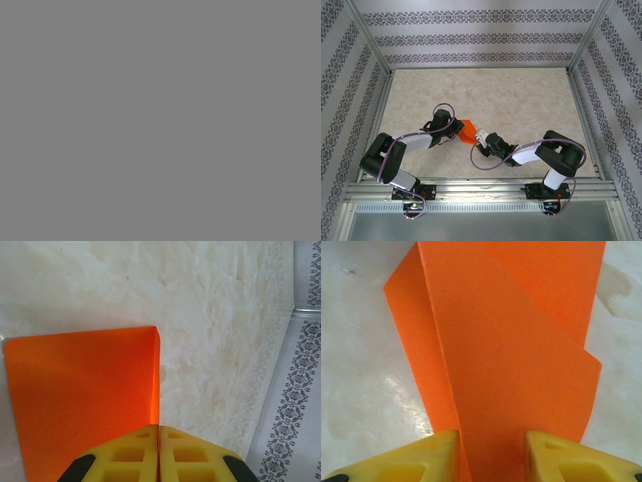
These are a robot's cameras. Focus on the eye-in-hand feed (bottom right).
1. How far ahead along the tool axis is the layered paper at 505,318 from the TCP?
17 mm
